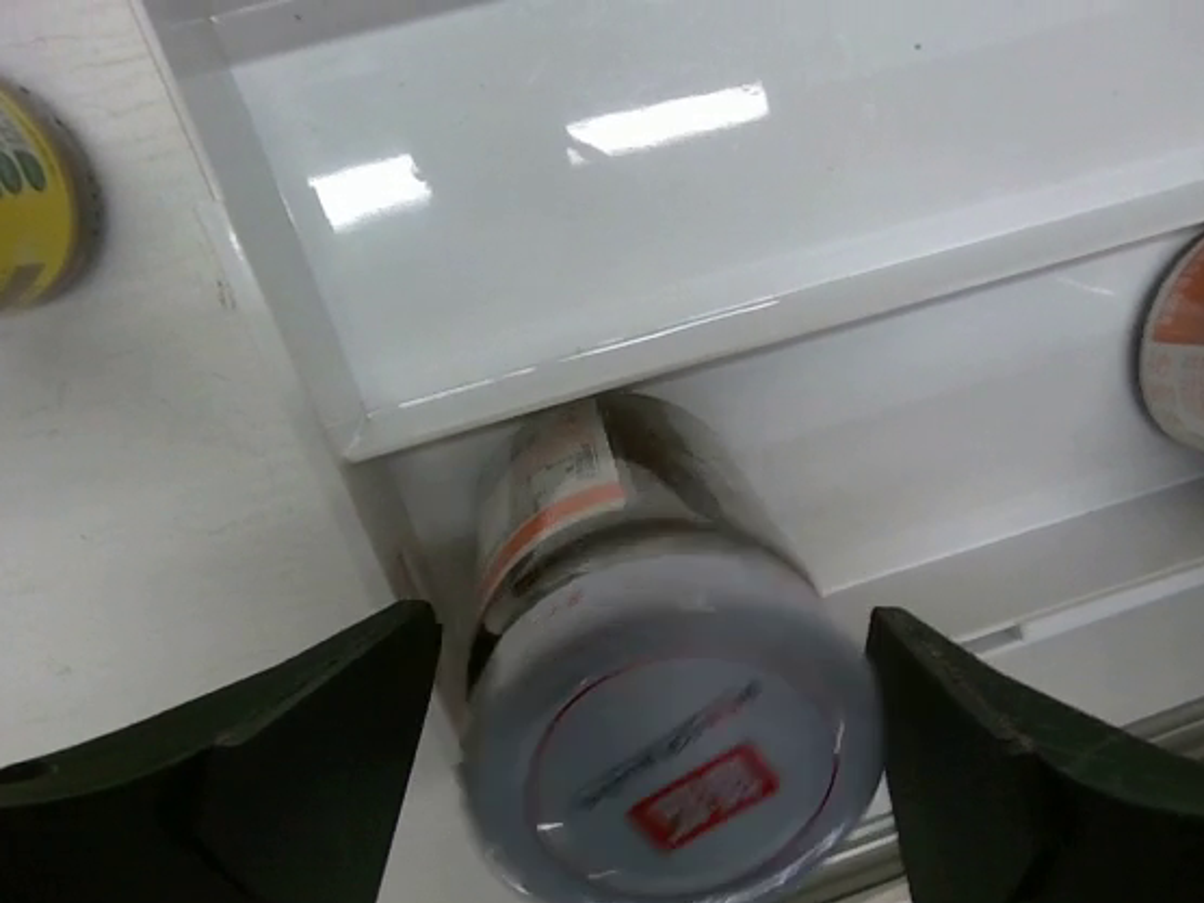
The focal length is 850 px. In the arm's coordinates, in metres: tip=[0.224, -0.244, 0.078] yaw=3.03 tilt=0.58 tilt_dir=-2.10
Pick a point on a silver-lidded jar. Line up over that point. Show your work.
Silver-lidded jar: at (672, 737)
Going straight down, the gripper lands at: (646, 623)
Offset right in the picture ≈ -0.004 m
Offset up in the picture ≈ 0.003 m
Picture right, in the arm's axes = (cos(yaw), sin(yaw)) = (cos(3.03), sin(3.03)) = (-0.994, 0.111)
Picture up, in the arm's axes = (-sin(yaw), cos(yaw)) = (-0.111, -0.994)
Move = offset right × picture right + offset up × picture up = -0.004 × (-0.994, 0.111) + 0.003 × (-0.111, -0.994) = (0.004, -0.003) m
Target = tip + move = (0.224, -0.244) + (0.004, -0.003) = (0.228, -0.247) m
Length of the move = √(0.004² + (-0.003)²) = 0.005 m
Lined up before the move (within 0.02 m)? 0.005 < 0.02, so yes
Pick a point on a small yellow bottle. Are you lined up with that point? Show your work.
Small yellow bottle: at (50, 200)
Going straight down, the gripper lands at: (646, 623)
Offset right in the picture ≈ -0.094 m
Offset up in the picture ≈ 0.071 m
Picture right, in the arm's axes = (cos(yaw), sin(yaw)) = (cos(3.03), sin(3.03)) = (-0.994, 0.111)
Picture up, in the arm's axes = (-sin(yaw), cos(yaw)) = (-0.111, -0.994)
Move = offset right × picture right + offset up × picture up = -0.094 × (-0.994, 0.111) + 0.071 × (-0.111, -0.994) = (0.086, -0.081) m
Target = tip + move = (0.224, -0.244) + (0.086, -0.081) = (0.310, -0.325) m
Length of the move = √(0.086² + (-0.081)²) = 0.118 m
Lined up (within 0.02 m)? 0.118 ≥ 0.02, so no
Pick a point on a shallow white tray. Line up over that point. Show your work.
Shallow white tray: at (512, 206)
Going straight down, the gripper lands at: (646, 623)
Offset right in the picture ≈ -0.015 m
Offset up in the picture ≈ 0.069 m
Picture right, in the arm's axes = (cos(yaw), sin(yaw)) = (cos(3.03), sin(3.03)) = (-0.994, 0.111)
Picture up, in the arm's axes = (-sin(yaw), cos(yaw)) = (-0.111, -0.994)
Move = offset right × picture right + offset up × picture up = -0.015 × (-0.994, 0.111) + 0.069 × (-0.111, -0.994) = (0.007, -0.070) m
Target = tip + move = (0.224, -0.244) + (0.007, -0.070) = (0.231, -0.314) m
Length of the move = √(0.007² + (-0.070)²) = 0.070 m
Lined up before the move (within 0.02 m)? 0.070 ≥ 0.02, so no
